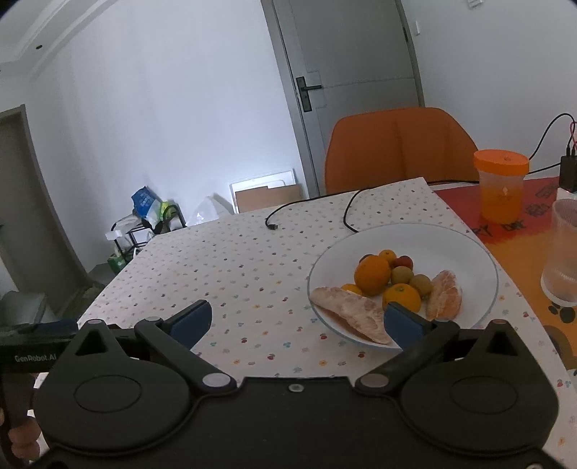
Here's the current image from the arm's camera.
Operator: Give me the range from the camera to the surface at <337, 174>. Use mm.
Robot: 701 millimeters
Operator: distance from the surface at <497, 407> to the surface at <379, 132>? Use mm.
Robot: 784 millimeters
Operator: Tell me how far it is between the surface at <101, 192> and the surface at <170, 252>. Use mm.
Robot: 2036 millimeters
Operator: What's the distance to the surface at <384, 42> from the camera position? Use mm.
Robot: 1295 millimeters
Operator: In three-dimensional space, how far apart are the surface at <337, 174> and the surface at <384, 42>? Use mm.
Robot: 1300 millimeters
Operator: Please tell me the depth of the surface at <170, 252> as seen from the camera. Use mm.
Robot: 543 millimeters
